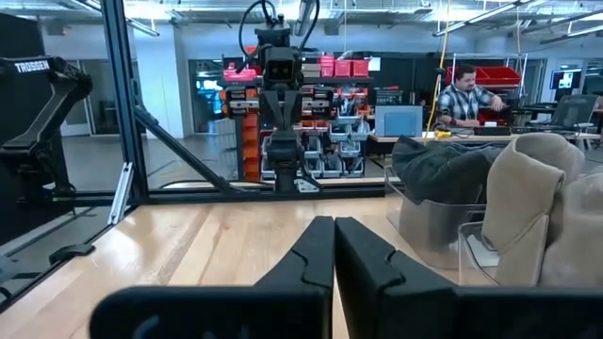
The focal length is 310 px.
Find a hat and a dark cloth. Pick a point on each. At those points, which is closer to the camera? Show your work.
Hat: pixel (518, 191), depth: about 26.5 cm
Dark cloth: pixel (440, 169), depth: about 47.4 cm
Comparison: 26.5 < 47.4
Closer to the camera: hat
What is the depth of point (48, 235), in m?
2.512
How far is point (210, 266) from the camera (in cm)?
48.3
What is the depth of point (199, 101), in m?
5.136
